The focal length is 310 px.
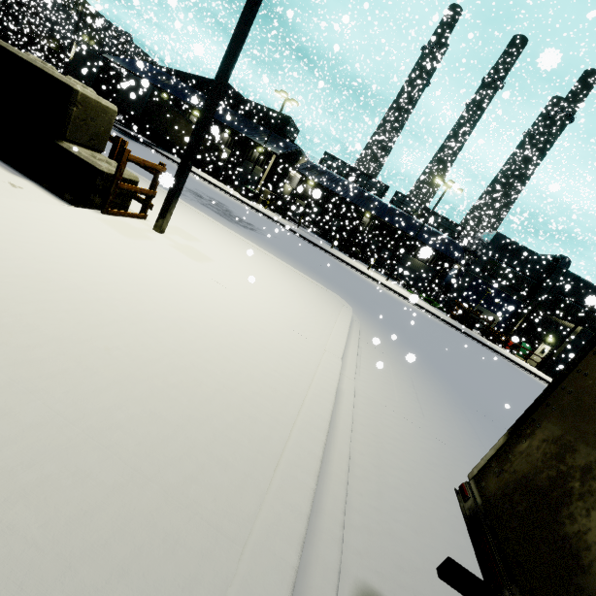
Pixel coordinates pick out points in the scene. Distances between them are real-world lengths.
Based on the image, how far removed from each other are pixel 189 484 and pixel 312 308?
5.65 meters

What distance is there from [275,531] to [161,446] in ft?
3.17

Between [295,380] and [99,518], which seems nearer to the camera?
[99,518]

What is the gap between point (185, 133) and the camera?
1233 inches

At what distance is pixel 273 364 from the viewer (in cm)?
409

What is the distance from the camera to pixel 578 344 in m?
26.7

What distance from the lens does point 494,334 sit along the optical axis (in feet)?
93.8

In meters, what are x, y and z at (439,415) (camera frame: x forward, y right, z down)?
(6.31, 2.87, 2.39)

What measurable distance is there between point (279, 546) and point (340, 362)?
3.44 meters

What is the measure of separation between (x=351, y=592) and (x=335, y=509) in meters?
0.56

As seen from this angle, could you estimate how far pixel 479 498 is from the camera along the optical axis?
1.78m

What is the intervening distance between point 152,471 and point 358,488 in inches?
86.3

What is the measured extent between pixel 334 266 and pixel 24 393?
749 inches

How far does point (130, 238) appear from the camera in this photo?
214 inches

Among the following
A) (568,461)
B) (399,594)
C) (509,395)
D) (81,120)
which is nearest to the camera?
(568,461)

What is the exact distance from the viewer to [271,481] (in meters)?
2.41

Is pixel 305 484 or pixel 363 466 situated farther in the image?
pixel 363 466

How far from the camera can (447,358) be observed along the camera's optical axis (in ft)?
40.4

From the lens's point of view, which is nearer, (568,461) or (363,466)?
(568,461)

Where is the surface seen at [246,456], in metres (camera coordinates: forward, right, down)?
(2.51, -0.42, 1.29)

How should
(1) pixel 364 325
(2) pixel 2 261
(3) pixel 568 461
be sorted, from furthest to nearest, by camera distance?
(1) pixel 364 325 → (2) pixel 2 261 → (3) pixel 568 461

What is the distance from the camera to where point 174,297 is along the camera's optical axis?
14.2ft

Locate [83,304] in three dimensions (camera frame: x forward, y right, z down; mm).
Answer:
(3154, -2182, 64)
